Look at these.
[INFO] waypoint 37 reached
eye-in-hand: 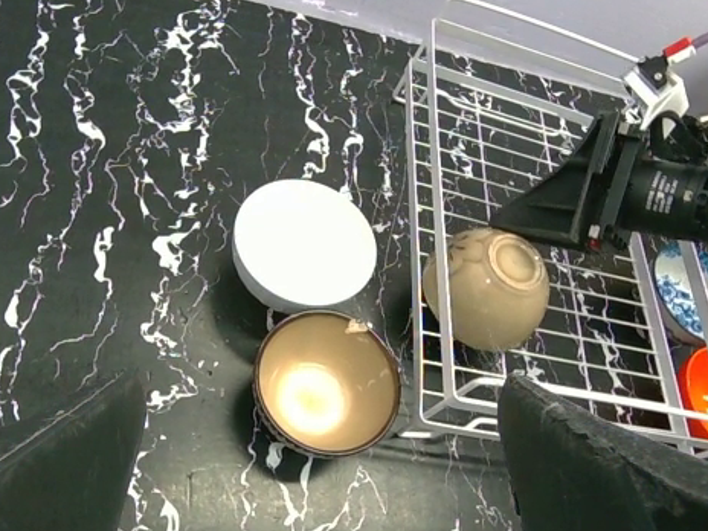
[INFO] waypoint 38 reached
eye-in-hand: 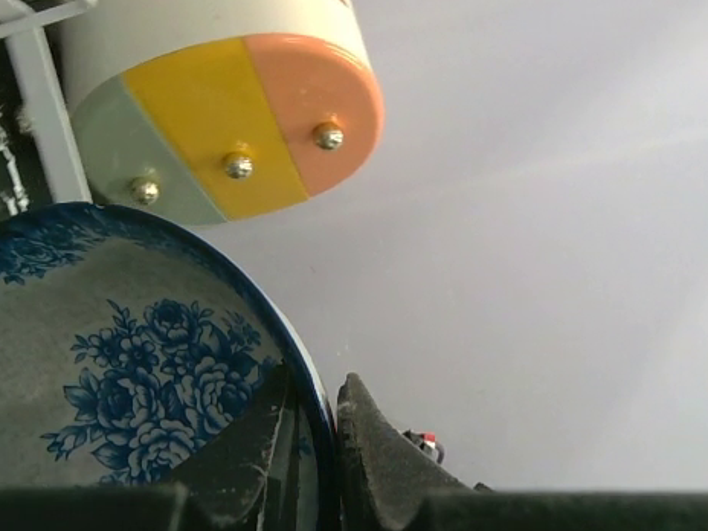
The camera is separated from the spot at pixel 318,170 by 521 mm.
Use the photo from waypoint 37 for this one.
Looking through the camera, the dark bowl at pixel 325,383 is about 478 mm away.
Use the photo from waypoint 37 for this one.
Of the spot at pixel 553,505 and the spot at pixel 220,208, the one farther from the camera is the spot at pixel 220,208.
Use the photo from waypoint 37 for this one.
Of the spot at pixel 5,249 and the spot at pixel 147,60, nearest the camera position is the spot at pixel 5,249.
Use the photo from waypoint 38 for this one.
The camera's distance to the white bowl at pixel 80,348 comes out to 155 mm.
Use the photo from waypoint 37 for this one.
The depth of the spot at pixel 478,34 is 758 mm.
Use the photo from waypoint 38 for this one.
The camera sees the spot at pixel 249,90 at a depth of 408 mm.
